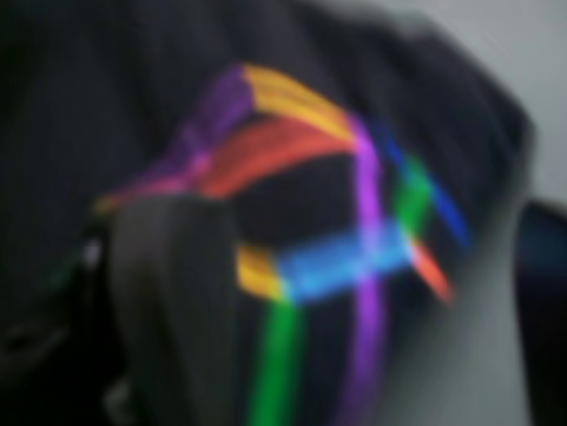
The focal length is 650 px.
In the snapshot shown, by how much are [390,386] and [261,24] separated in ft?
0.470

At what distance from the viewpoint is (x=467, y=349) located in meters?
0.195

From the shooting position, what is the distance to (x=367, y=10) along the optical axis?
252mm

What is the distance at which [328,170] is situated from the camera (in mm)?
222

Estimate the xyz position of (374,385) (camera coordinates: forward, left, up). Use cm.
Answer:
(19.3, -2.8, -5.3)

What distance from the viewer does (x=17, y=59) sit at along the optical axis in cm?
25.3

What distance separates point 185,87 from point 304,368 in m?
0.112

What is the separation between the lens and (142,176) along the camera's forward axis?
23.1cm

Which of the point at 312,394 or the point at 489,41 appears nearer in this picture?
the point at 312,394

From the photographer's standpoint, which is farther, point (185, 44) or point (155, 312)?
point (185, 44)

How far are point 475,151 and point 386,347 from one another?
7.8 cm

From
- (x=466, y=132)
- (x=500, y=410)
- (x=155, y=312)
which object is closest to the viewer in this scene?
(x=155, y=312)

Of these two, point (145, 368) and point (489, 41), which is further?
point (489, 41)

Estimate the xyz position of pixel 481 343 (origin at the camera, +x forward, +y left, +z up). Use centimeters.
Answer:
(19.6, -6.3, -4.1)

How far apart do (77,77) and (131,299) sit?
0.185 meters

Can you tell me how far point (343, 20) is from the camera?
0.252m

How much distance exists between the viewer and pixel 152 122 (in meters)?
0.242

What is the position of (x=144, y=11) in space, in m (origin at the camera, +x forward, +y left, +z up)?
(0.260, 0.050, 0.073)

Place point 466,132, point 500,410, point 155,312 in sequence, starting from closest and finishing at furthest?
point 155,312
point 500,410
point 466,132

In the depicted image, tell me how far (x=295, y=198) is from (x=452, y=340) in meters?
0.069

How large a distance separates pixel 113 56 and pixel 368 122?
9.6 cm

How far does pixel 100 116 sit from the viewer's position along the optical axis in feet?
0.799

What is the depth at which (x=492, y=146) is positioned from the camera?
22.5 centimetres
